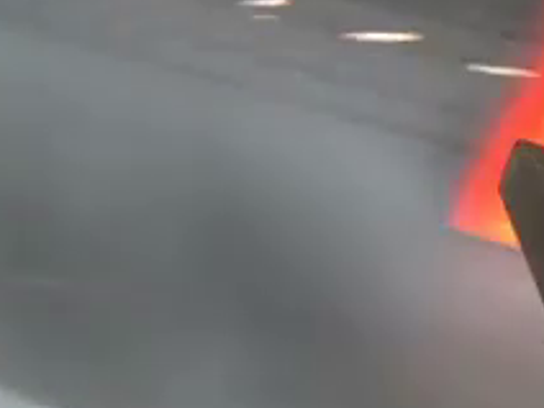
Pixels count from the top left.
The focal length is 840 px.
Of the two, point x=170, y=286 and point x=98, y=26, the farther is point x=98, y=26.
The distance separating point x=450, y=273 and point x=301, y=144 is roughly 3.0 inches.
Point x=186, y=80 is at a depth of 14.0 inches.
